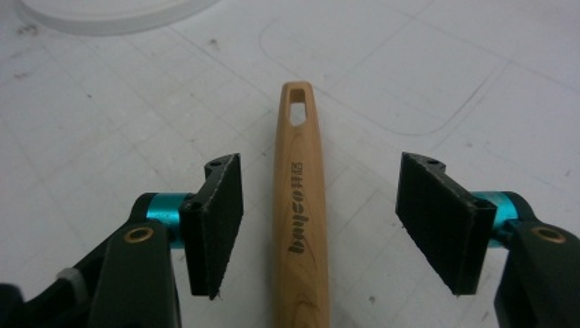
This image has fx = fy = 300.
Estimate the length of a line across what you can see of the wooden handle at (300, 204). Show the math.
Real size ≈ 2.2 cm
Edge pixels: (274, 205), (325, 204)
Size in the image = √((325 - 274)² + (205 - 204)²) = 51 px
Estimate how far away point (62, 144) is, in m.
0.176
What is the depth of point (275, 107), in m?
0.182
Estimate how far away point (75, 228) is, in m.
0.148
